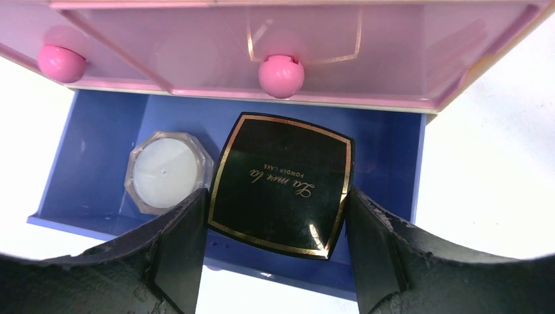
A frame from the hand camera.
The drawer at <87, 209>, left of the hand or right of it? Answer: left
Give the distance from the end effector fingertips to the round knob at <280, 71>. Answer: 6.5 cm
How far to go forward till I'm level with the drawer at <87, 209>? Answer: 2.5 cm
